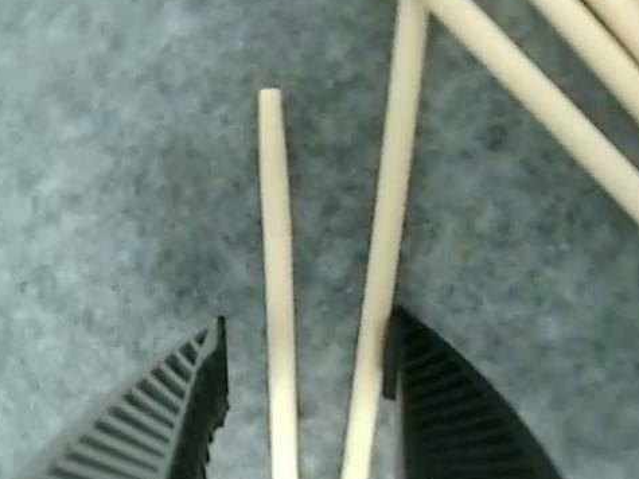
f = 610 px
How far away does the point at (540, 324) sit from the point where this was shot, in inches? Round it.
~5in
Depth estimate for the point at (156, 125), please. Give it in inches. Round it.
~5in
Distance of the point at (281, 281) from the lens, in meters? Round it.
~0.13m
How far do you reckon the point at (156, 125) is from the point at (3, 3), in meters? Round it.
~0.04m
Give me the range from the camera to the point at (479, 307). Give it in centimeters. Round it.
~13cm
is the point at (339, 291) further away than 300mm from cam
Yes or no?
No
